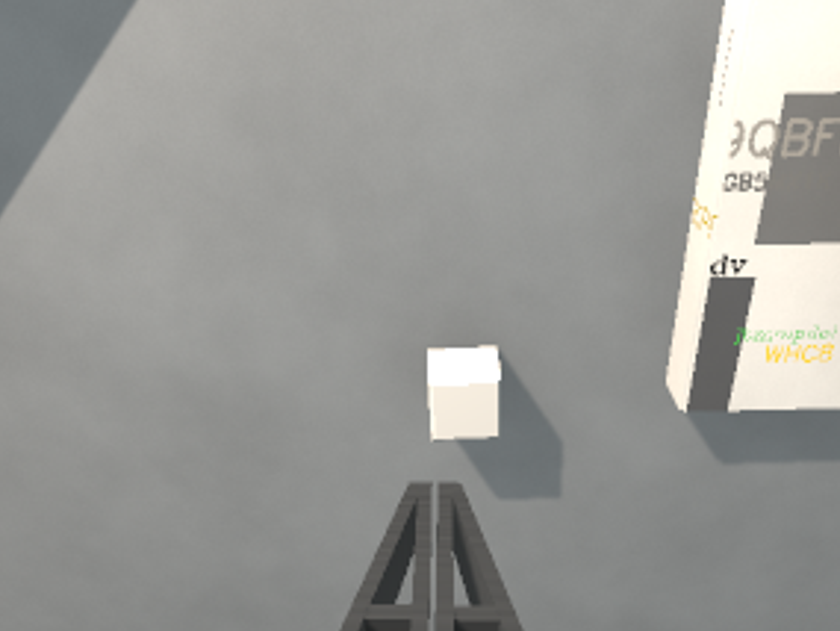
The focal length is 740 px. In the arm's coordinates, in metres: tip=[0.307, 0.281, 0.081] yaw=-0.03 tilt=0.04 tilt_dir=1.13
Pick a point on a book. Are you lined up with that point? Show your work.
Book: at (806, 69)
Going straight down, the gripper lands at: (433, 237)
Offset right in the image: about 0.092 m
Offset up in the image: about 0.051 m
Image right, in the arm's axes = (cos(yaw), sin(yaw)) = (cos(-0.03), sin(-0.03)) = (1.000, -0.030)
Image up, in the arm's axes = (-sin(yaw), cos(yaw)) = (0.030, 1.000)
Move = offset right * image right + offset up * image up = 0.092 * (1.000, -0.030) + 0.051 * (0.030, 1.000) = (0.094, 0.048) m
Goal = tip + move = (0.307, 0.281) + (0.094, 0.048) = (0.401, 0.329) m
Distance to move = sqrt(0.094^2 + 0.048^2) = 0.106 m
Lined up (within 0.02 m)? 0.106 >= 0.02, so no
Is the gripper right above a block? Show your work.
Block: at (464, 393)
Going straight down, the gripper lands at: (433, 237)
Offset right in the image: about 0.010 m
Offset up in the image: about -0.041 m
Image right, in the arm's axes = (cos(yaw), sin(yaw)) = (cos(-0.03), sin(-0.03)) = (1.000, -0.030)
Image up, in the arm's axes = (-sin(yaw), cos(yaw)) = (0.030, 1.000)
Move = offset right * image right + offset up * image up = 0.010 * (1.000, -0.030) + (-0.041) * (0.030, 1.000) = (0.009, -0.041) m
Goal = tip + move = (0.307, 0.281) + (0.009, -0.041) = (0.316, 0.240) m
Distance to move = sqrt(0.009^2 + (-0.041)^2) = 0.042 m
Lined up (within 0.02 m)? 0.042 >= 0.02, so no
